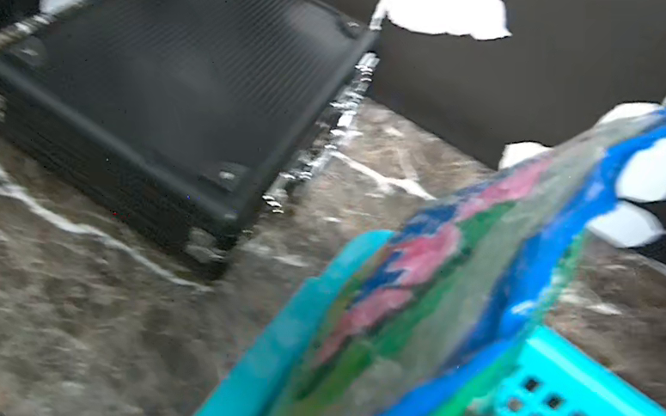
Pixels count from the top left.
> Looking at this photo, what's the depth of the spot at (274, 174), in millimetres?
354 mm
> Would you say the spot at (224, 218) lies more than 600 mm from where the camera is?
nope
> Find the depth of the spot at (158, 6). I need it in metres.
0.421 m
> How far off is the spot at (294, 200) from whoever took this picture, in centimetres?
43.5 cm
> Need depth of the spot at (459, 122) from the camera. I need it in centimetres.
57.9 cm
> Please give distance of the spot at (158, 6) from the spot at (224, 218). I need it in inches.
7.8 in
